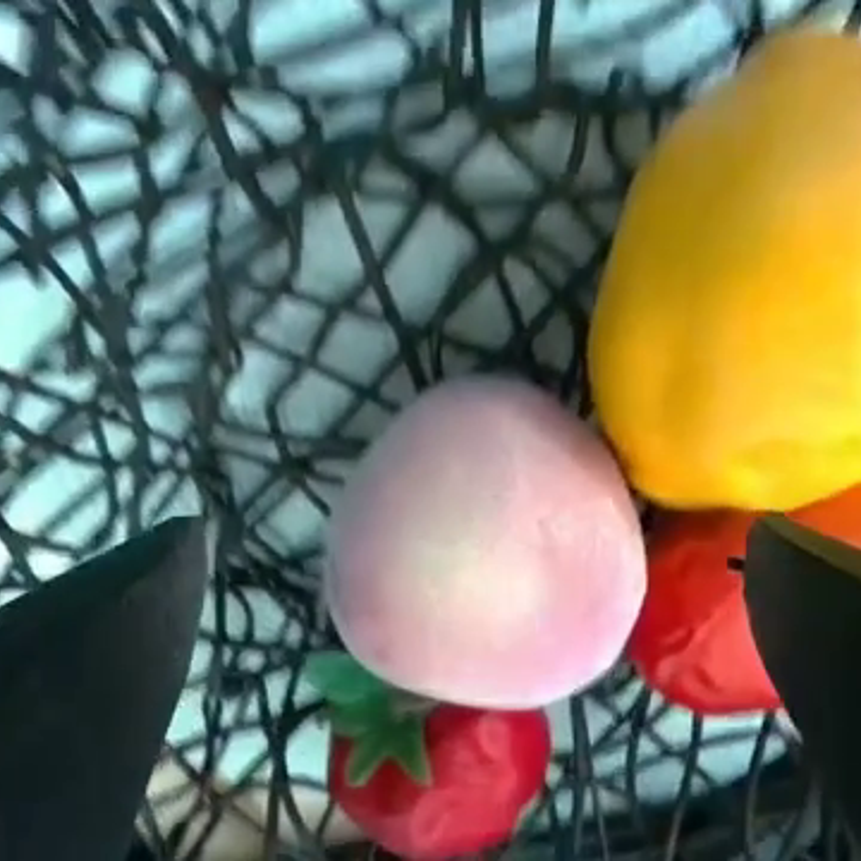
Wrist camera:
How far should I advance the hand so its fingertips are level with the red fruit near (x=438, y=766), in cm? Looks like 7.1 centimeters.
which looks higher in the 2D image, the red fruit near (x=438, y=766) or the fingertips The fingertips are higher in the 2D image.
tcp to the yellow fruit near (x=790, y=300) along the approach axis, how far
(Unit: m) 0.049 meters ahead.
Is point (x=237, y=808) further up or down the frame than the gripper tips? In the frame, point (x=237, y=808) appears further down.
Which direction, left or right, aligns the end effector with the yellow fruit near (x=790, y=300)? That's right.
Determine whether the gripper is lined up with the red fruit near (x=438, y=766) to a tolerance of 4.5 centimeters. nope
